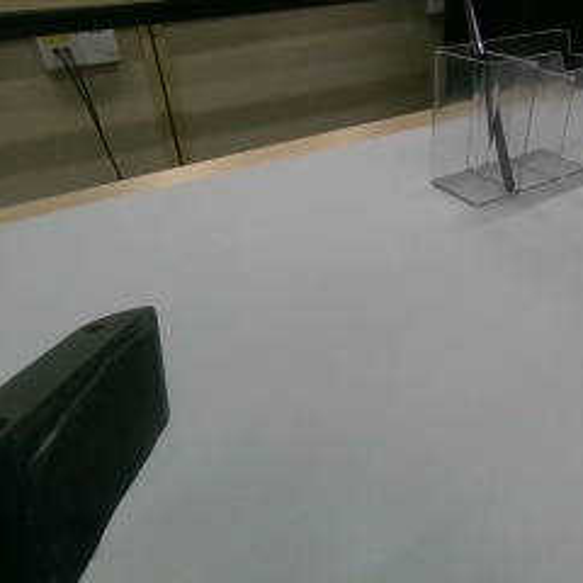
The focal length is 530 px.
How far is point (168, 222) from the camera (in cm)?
38.1
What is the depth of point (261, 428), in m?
0.22
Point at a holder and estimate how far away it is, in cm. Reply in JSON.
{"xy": [518, 93], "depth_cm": 35.2}
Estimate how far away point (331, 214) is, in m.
0.38
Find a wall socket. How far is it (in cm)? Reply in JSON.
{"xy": [93, 49], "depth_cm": 125.1}
